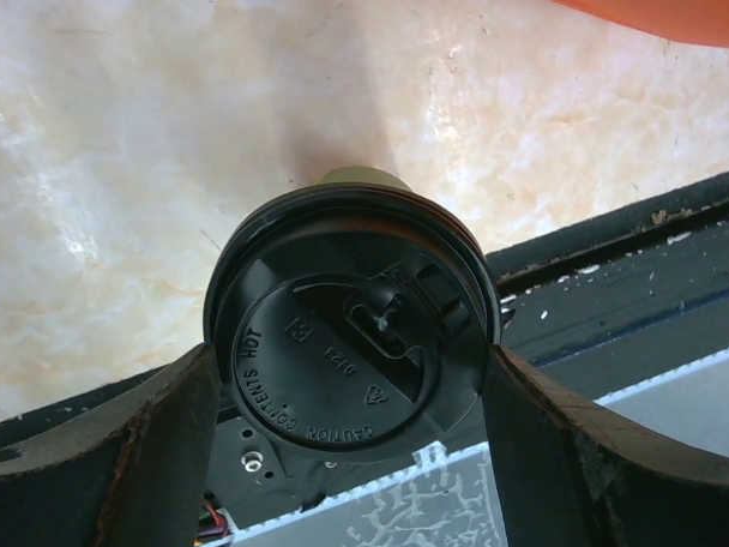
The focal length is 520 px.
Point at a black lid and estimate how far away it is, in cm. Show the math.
Location: (351, 305)
Edge pixels: (307, 448), (395, 188)
Size in pixels = √((395 - 307)² + (448 - 188)²) = 274 px
Real size ≈ 7.8 cm
Depth = focal length × real size / size in pixels = 520 × 7.8 / 274 = 14.8 cm
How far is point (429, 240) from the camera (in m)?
0.132
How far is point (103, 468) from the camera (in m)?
0.074
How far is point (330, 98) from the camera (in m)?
0.237
